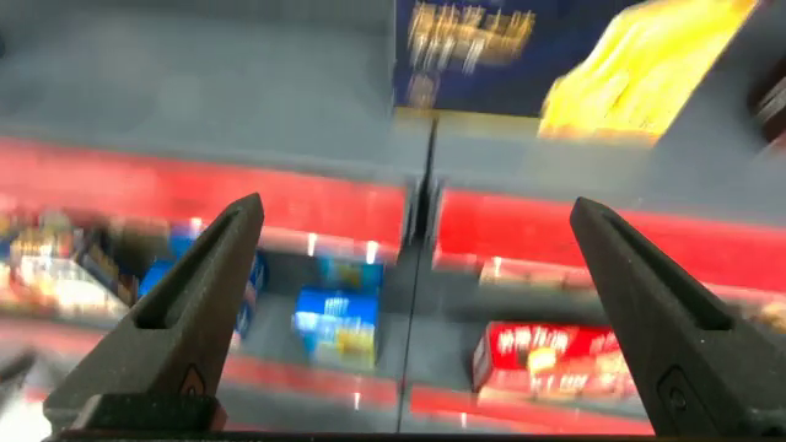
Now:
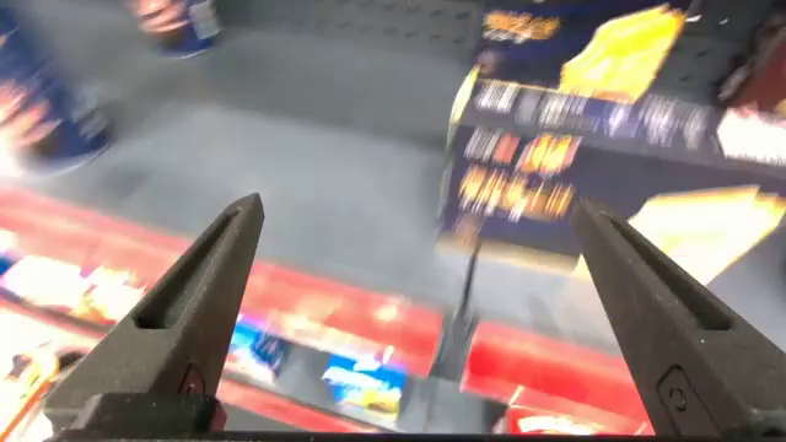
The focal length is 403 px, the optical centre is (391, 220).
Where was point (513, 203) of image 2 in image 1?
[468, 47]
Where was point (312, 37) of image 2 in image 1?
out of view
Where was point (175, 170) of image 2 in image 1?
[77, 79]
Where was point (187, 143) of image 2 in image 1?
[90, 52]
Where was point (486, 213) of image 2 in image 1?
[440, 66]
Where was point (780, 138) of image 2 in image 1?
out of view
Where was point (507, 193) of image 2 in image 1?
[460, 35]
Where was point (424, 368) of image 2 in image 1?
[391, 255]
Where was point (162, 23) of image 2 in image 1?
out of view
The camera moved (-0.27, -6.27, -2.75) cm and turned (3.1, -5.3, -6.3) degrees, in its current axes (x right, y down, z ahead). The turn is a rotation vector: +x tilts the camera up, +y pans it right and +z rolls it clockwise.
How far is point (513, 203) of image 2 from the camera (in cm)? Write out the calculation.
In image 1: (468, 47)
Lens distortion: small
Without the rotation = (468, 47) rotated by (-3.1, 5.3, 6.3) degrees = (523, 80)
Parallax in y = 80 - 203 = -123 px
Pixels from centre = 80 - 220 = -140 px
Depth = (focal length × move down - pixels from centre × move ahead) / parallax = (403 × (-6.27) - (-140) × (-2.75)) / (-123) = (-2526.81 - 385) / (-123) = -2911.81 / (-123) = 23.7 cm
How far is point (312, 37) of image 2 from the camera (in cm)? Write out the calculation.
In image 1: out of view, so can't triangulate
Depth ≈ 45.3 cm
